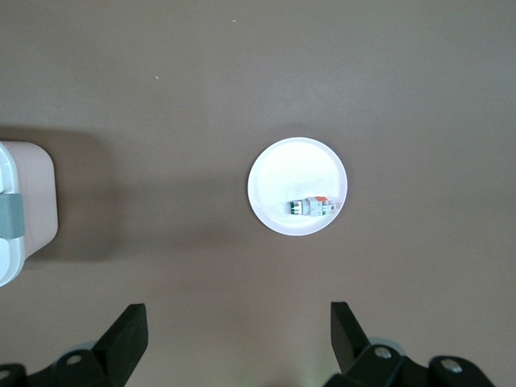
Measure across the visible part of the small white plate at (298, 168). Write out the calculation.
Real span ≈ 18.6 cm
Edges: (275, 230), (319, 142)
Span in the image = √((319 − 275)² + (230 − 142)²) = 98 px
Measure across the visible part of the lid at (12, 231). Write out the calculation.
Real span ≈ 18.2 cm
Edges: (12, 157), (12, 279)
Span in the image = 279 − 157 = 122 px
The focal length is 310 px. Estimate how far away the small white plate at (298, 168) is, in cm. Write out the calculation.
Distance from the camera = focal length × real span ÷ span in the image = 310 × 18.6 ÷ 98 = 58.8 cm
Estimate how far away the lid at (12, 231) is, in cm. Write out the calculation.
Distance from the camera = focal length × real span ÷ span in the image = 310 × 18.2 ÷ 122 = 46.2 cm
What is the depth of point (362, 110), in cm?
57.3
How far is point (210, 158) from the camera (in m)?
0.58
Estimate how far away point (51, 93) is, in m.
0.56
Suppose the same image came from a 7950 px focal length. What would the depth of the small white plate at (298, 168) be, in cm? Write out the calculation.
Distance from the camera = focal length × real span ÷ span in the image = 7950 × 18.6 ÷ 98 = 1508.9 cm
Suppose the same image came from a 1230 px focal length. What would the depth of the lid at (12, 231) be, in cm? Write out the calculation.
Distance from the camera = focal length × real span ÷ span in the image = 1230 × 18.2 ÷ 122 = 183.5 cm
